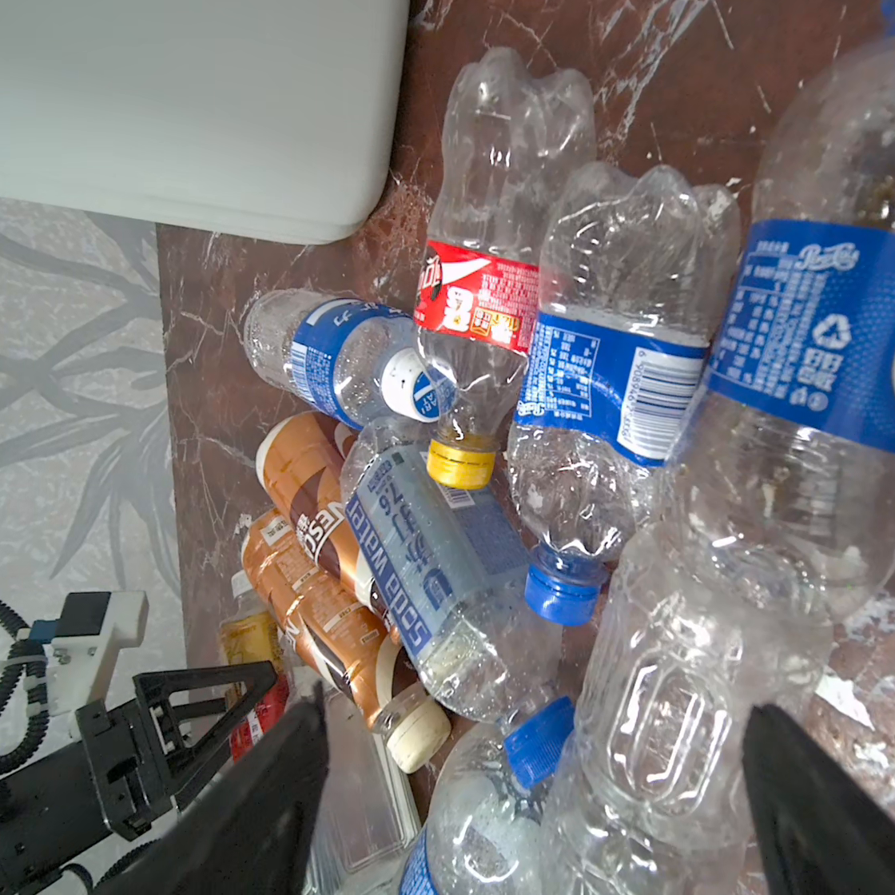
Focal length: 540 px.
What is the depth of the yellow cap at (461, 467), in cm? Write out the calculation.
Physical size ≈ 2.8 cm
Endpoints: (428, 461), (492, 474)
Apparent size = √((492 − 428)² + (474 − 461)²) = 65 px
Depth = focal length × physical size ÷ apparent size = 540 × 2.8 ÷ 65 = 23.3 cm
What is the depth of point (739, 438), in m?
0.13
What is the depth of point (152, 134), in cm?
24.1
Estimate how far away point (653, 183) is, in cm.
16.2
